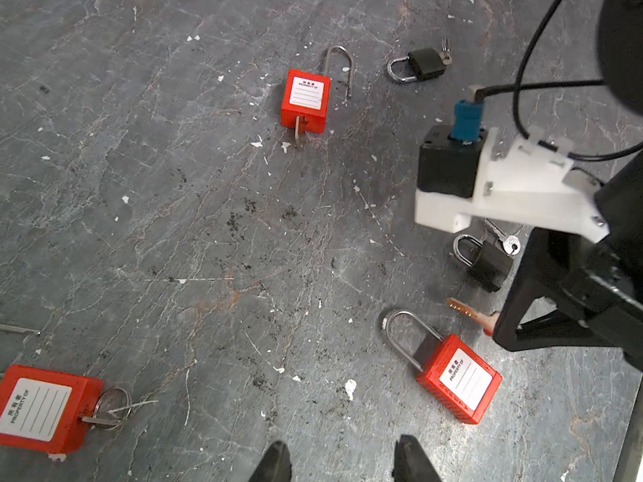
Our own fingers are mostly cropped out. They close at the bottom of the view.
[request] From the wrist camera, does the key at pixel (463, 308) show up left or right of the gripper?
[reply] right
[request] What is the depth value of the key at pixel (463, 308)? Use cm.
[reply] 27.4 cm
